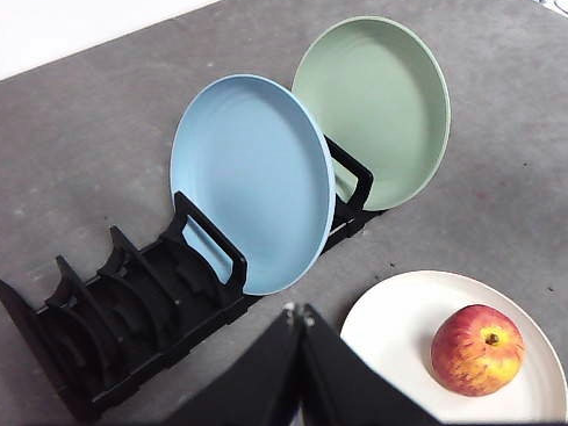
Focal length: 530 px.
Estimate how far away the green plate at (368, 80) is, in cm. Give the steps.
Actual size ≈ 19.4 cm
Edge pixels: (333, 26), (428, 180)
Size in the image = √((428 − 333)² + (180 − 26)²) = 181 px
Depth = focal length × actual size / size in the image = 530 × 19.4 / 181 = 56.8 cm
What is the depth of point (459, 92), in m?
0.766
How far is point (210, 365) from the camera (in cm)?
48.2
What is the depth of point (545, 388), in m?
0.471
